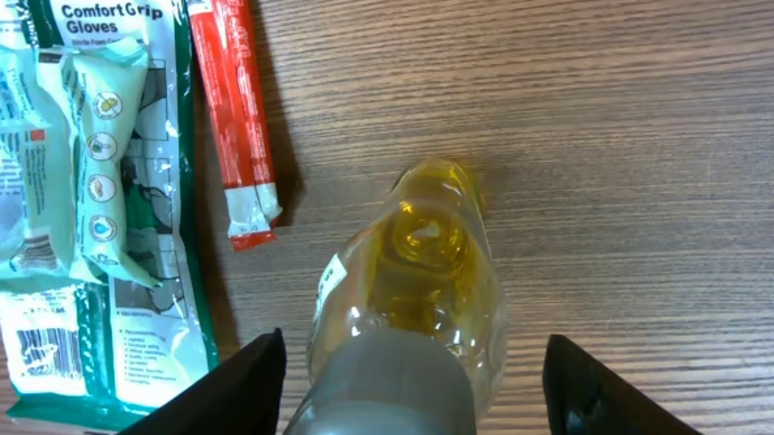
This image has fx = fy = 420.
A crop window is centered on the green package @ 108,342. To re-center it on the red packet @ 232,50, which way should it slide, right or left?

right

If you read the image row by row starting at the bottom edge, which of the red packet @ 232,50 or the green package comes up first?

the green package

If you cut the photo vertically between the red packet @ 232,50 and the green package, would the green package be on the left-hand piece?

yes

